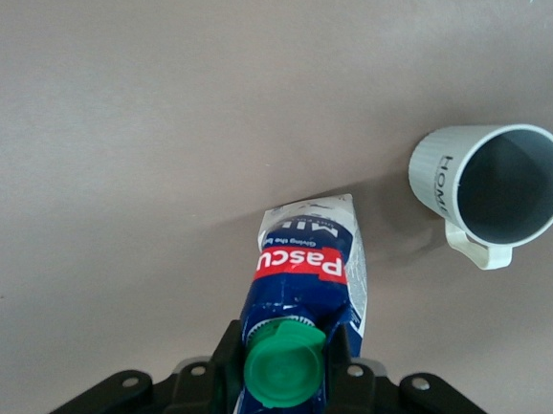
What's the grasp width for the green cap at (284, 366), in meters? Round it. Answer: About 0.03 meters.
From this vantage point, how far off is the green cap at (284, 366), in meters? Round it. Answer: About 0.13 meters.
